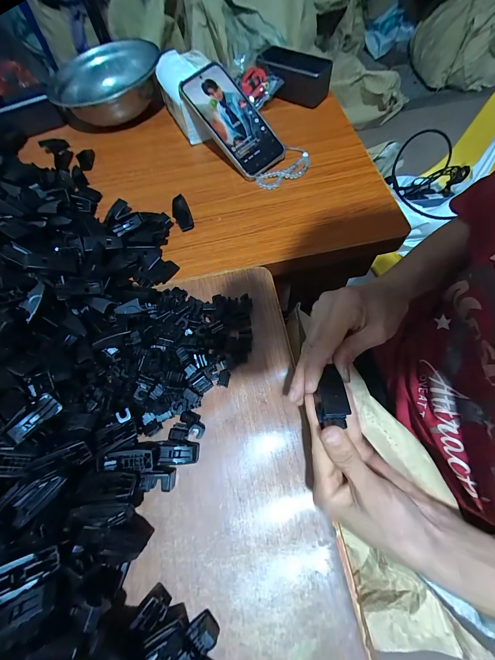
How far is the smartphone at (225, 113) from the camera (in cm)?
41.7
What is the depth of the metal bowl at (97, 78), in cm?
50.8
